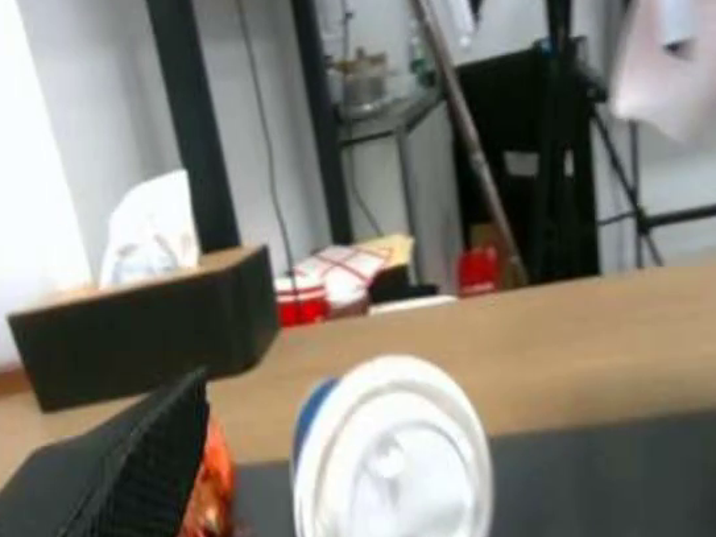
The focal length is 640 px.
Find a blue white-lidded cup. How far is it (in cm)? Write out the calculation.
Position in the image: (390, 451)
Opposite edges: (294, 501), (492, 492)
Apparent span = √((492 - 294)² + (501 - 492)²) = 198 px
Real span ≈ 8.5 cm
Distance = focal length · real span / apparent span = 640 · 8.5 / 198 = 27.5 cm
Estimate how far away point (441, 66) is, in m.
2.390
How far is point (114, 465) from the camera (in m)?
0.090
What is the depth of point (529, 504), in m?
0.342
